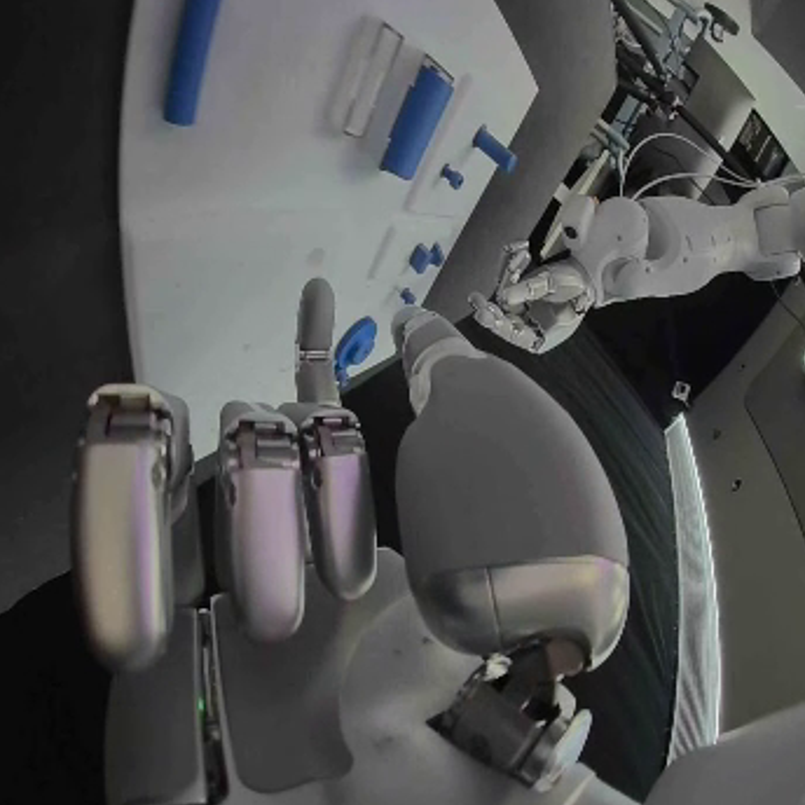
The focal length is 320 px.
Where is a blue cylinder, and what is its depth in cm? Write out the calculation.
Location: (417, 118)
Edge pixels: (392, 172), (441, 68)
Size in the image = √((441 − 392)² + (172 − 68)²) = 115 px
True size ≈ 6.2 cm
Distance = focal length × true size / size in the image = 320 × 6.2 / 115 = 17.3 cm
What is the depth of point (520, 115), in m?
0.302
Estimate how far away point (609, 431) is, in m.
1.452
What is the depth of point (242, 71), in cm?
11.0
